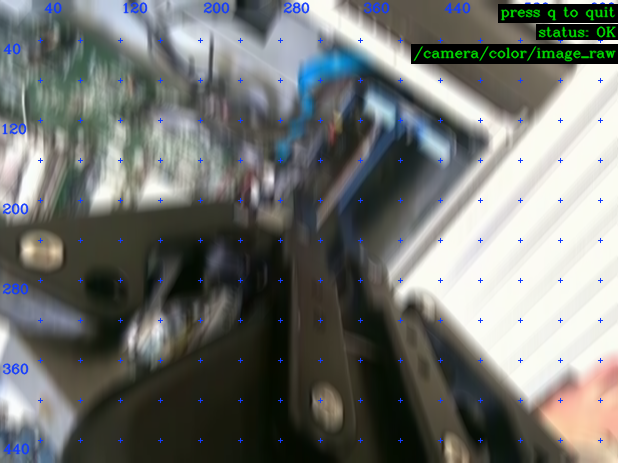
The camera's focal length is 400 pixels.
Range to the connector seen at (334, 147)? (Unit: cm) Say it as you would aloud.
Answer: Twenty centimetres.
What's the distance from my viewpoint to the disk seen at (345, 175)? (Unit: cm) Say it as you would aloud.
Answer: Twenty-one centimetres.
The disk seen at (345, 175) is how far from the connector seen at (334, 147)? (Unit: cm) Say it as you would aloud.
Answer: Two centimetres.
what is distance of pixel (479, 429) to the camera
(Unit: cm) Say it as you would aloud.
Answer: Nine centimetres.
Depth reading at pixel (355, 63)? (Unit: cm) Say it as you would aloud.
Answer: Eighteen centimetres.
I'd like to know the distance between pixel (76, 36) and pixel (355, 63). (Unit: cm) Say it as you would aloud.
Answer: Twenty-seven centimetres.
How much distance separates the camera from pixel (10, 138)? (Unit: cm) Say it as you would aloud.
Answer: Thirty-five centimetres.
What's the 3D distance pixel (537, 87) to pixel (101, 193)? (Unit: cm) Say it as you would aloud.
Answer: Thirty-five centimetres.
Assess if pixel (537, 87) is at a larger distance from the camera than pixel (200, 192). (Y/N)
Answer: N.
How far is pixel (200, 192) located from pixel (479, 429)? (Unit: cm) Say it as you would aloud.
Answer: Thirty-one centimetres.
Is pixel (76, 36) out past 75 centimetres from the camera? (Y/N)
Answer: N.
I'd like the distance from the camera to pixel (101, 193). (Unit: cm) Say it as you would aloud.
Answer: Thirty-six centimetres.
